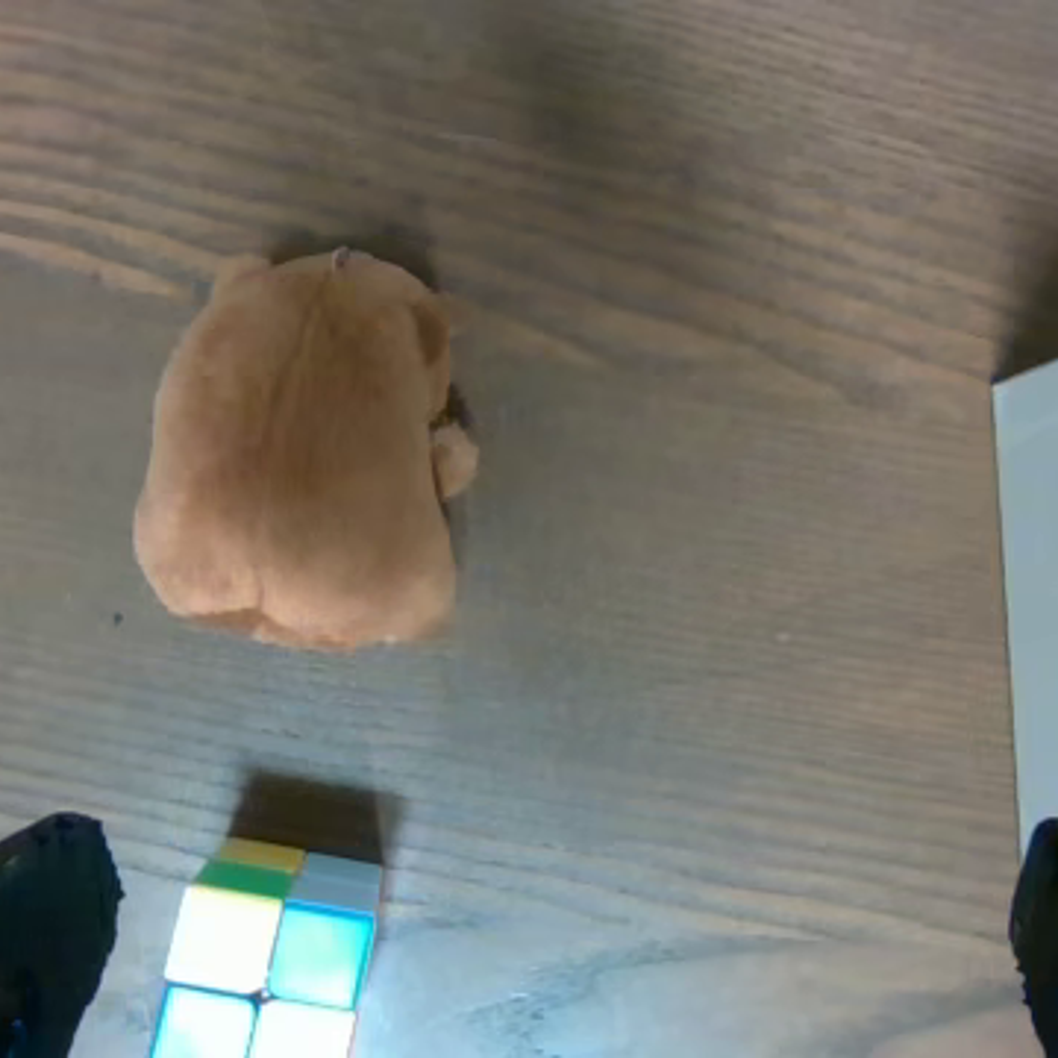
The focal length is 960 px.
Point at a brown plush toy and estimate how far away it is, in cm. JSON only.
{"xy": [292, 545], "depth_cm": 22.8}
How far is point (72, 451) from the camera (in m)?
0.299
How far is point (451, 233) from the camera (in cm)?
31.9
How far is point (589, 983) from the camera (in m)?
0.308
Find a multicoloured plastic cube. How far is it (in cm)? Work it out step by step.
Location: (271, 938)
Opposite edges: (174, 942), (364, 980)
Span in pixels = √((364 - 174)² + (980 - 942)²) = 194 px
True span ≈ 5.1 cm
Depth = focal length × true span / span in pixels = 960 × 5.1 / 194 = 25.2 cm
